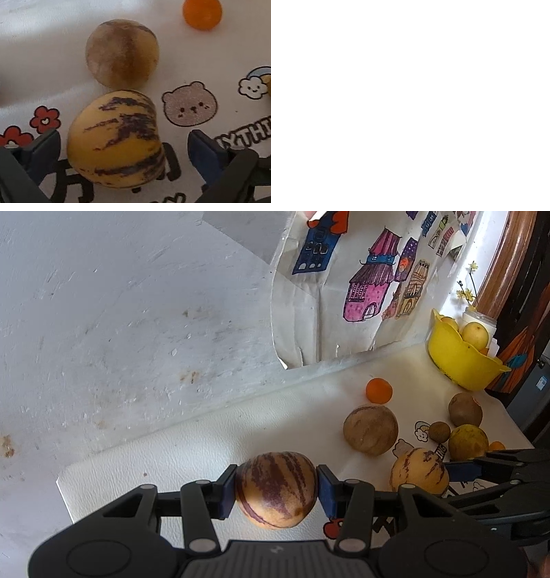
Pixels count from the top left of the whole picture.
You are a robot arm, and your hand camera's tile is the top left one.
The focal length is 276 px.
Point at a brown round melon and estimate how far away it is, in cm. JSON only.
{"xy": [122, 53], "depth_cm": 16.7}
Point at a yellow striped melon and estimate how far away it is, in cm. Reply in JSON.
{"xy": [117, 141], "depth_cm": 12.2}
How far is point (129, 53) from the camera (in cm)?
16.7
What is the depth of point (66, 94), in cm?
19.2
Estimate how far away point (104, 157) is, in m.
0.121
